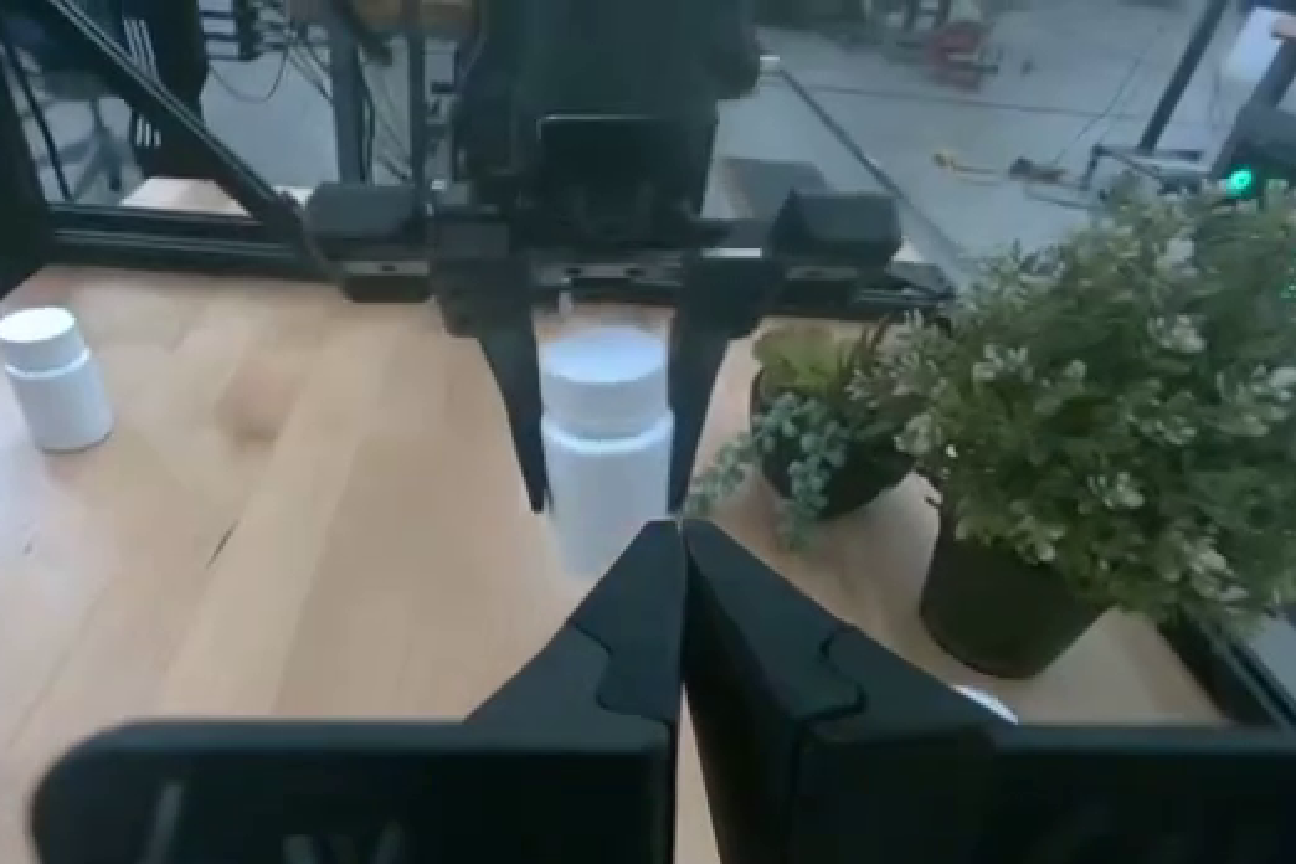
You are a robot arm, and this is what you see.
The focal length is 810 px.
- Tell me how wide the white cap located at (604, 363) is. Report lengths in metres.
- Approx. 0.035 m.
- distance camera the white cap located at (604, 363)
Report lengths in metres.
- Approx. 0.230 m.
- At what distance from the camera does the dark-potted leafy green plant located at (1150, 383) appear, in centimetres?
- Approx. 25.7 cm.
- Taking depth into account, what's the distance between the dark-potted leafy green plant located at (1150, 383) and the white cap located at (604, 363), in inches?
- Approx. 7.0 in.
